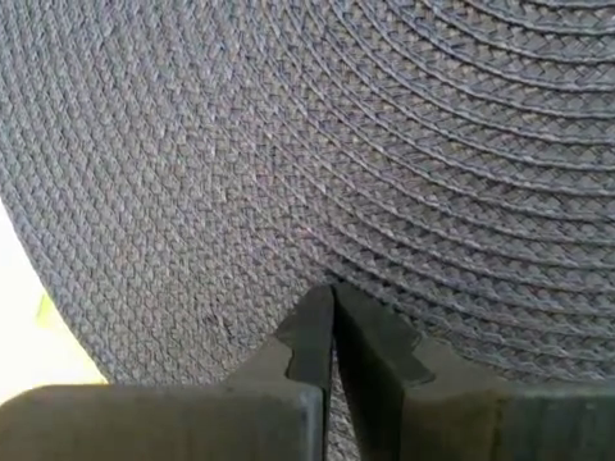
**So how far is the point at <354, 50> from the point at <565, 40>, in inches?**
I'd say 1.8 in.

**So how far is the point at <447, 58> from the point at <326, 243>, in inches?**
I'd say 2.0 in.

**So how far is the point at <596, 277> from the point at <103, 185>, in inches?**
I'd say 5.0 in.

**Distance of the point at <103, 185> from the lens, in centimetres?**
The camera is 11.9 cm from the point at <103, 185>.

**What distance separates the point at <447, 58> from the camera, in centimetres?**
It's 9.5 cm away.

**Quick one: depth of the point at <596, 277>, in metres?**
Looks like 0.091 m.

